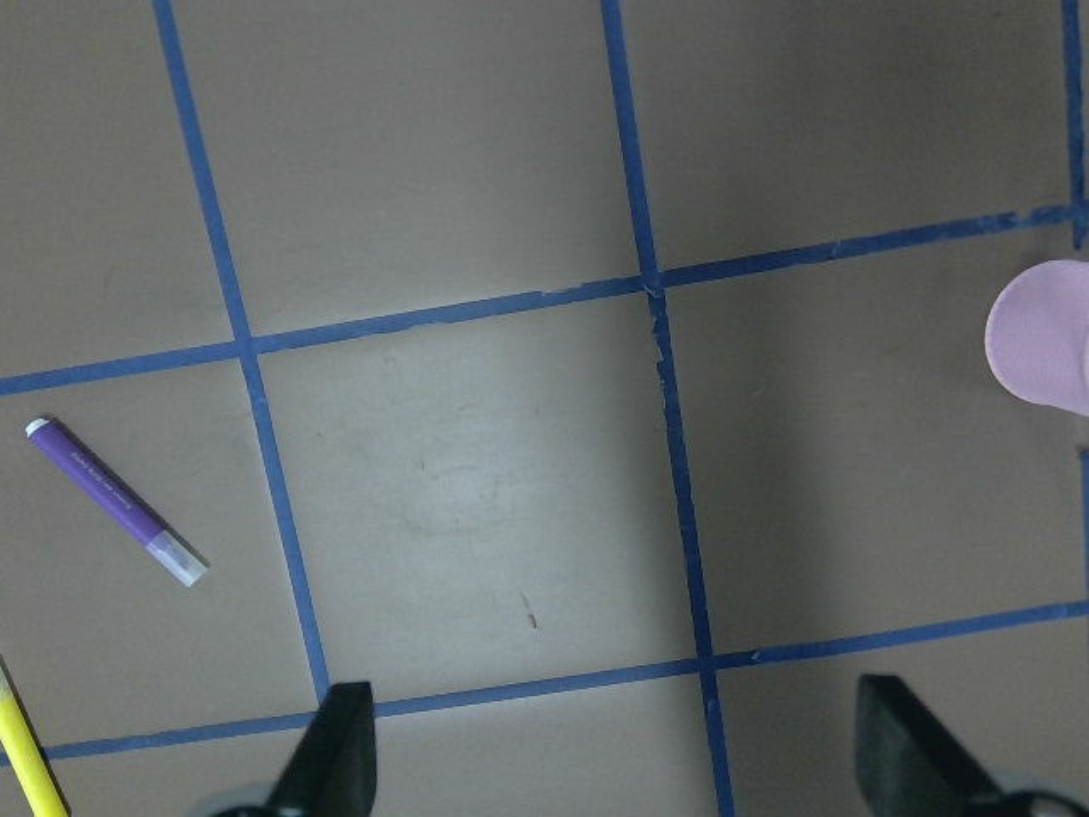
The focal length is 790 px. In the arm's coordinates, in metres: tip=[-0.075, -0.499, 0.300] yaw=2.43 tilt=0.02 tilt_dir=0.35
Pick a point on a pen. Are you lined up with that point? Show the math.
Pen: at (46, 433)
Where the gripper would land: (579, 438)
Offset right in the image ≈ -0.315 m
Offset up in the image ≈ 0.011 m
Image right, in the arm's axes = (cos(yaw), sin(yaw)) = (cos(2.43), sin(2.43)) = (-0.757, 0.653)
Image up, in the arm's axes = (-sin(yaw), cos(yaw)) = (-0.653, -0.757)
Move = offset right * image right + offset up * image up = -0.315 * (-0.757, 0.653) + 0.011 * (-0.653, -0.757) = (0.231, -0.214) m
Target = tip + move = (-0.075, -0.499) + (0.231, -0.214) = (0.156, -0.713) m
Distance to move = sqrt(0.231^2 + (-0.214)^2) = 0.315 m
Lined up (within 0.02 m)? 0.315 >= 0.02, so no
